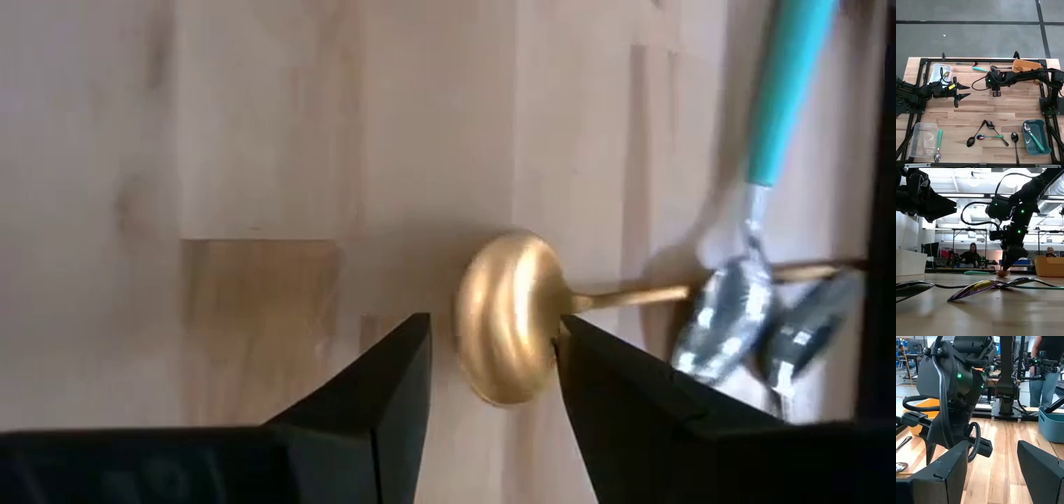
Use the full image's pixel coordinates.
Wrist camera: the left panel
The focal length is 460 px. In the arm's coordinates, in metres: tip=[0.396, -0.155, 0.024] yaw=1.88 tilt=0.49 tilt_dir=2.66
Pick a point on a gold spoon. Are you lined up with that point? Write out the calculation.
Gold spoon: at (507, 337)
Where the gripper would land: (481, 320)
Offset right in the picture ≈ 0.007 m
Offset up in the picture ≈ -0.004 m
Picture right, in the arm's axes = (cos(yaw), sin(yaw)) = (cos(1.88), sin(1.88)) = (-0.304, 0.953)
Picture up, in the arm's axes = (-sin(yaw), cos(yaw)) = (-0.953, -0.304)
Move = offset right × picture right + offset up × picture up = 0.007 × (-0.304, 0.953) + (-0.004) × (-0.953, -0.304) = (0.002, 0.008) m
Goal = tip + move = (0.396, -0.155) + (0.002, 0.008) = (0.398, -0.147) m
Distance to move = √(0.002² + 0.008²) = 0.008 m
Lined up (within 0.02 m)? 0.008 < 0.02, so yes
